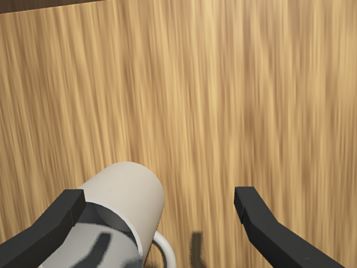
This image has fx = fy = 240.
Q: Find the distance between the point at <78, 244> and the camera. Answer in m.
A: 0.226 meters
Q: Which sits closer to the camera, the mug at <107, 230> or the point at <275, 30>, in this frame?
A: the point at <275, 30>
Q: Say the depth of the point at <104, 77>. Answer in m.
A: 0.254 meters
